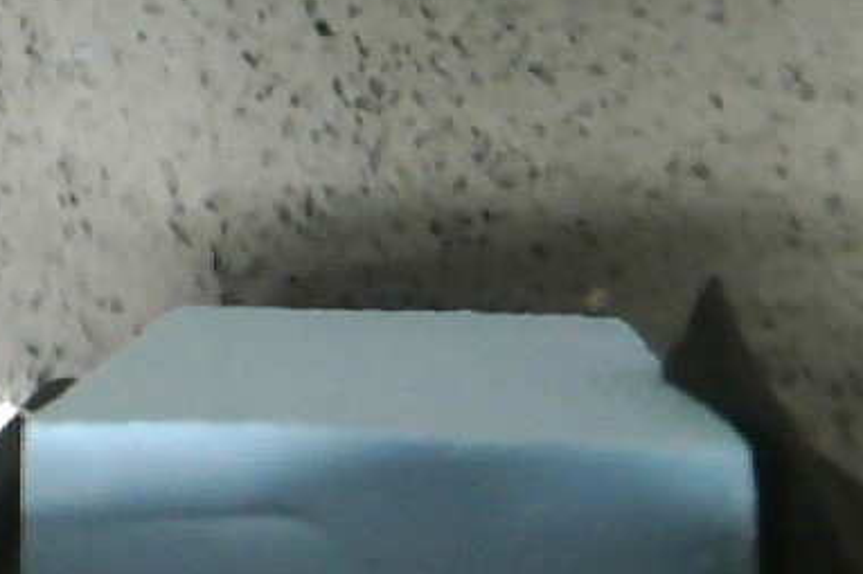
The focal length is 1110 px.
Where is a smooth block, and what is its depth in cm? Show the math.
Position in the image: (300, 516)
Edges: (25, 514), (753, 514)
Size in the image = 753 - 25 = 728 px
Real size: about 5.7 cm
Distance = focal length * real size / size in the image = 1110 * 5.7 / 728 = 8.7 cm
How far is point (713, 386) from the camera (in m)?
0.106
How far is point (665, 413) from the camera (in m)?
0.097
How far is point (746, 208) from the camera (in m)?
0.159
